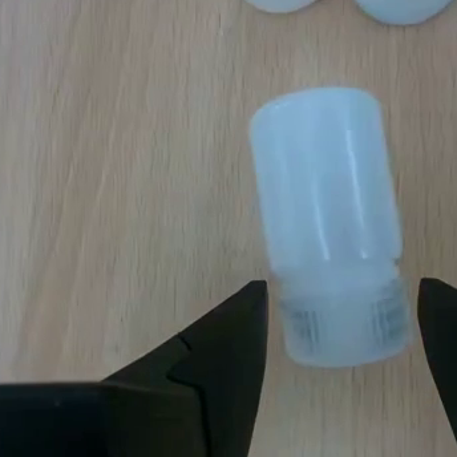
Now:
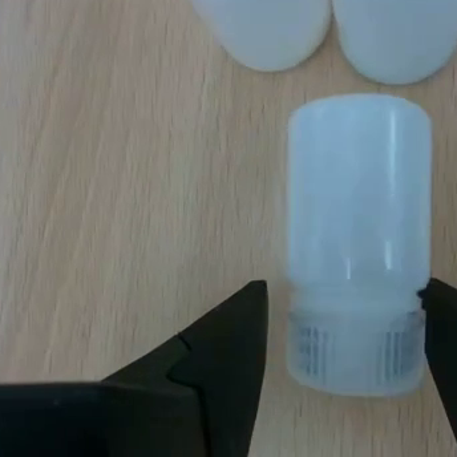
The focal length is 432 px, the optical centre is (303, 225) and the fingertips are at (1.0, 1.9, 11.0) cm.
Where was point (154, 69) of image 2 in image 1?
[171, 11]
